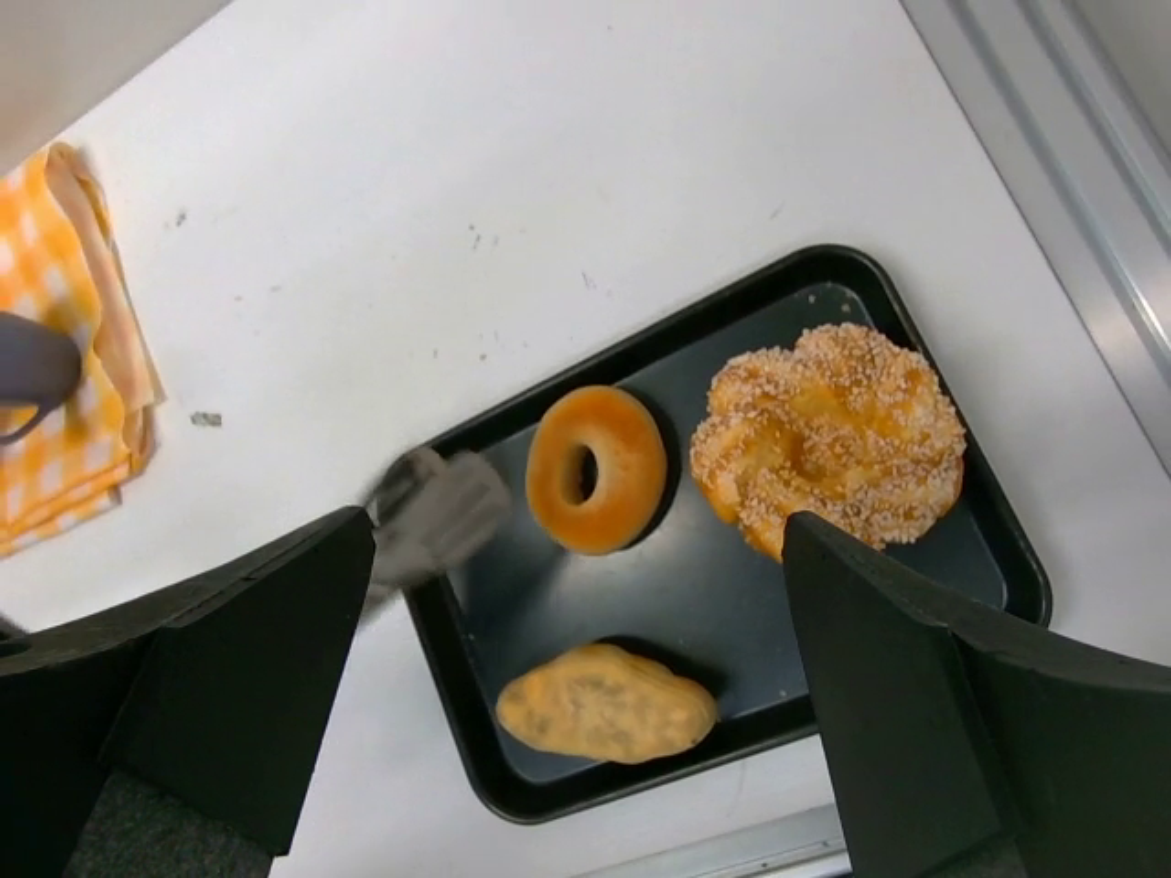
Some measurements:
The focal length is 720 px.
would the orange-brown oval bun at (604, 421) be more than 60 millimetres across
(yes/no)
Answer:
yes
Now determine: the black tray or the round bun at (838, 428), which is farther from the camera? Tell me briefly.
Answer:
The black tray is the more distant one.
Give me the range from the camera to the orange-brown oval bun at (604, 421). Tell me briefly.
Answer:
I'd estimate 407 millimetres.
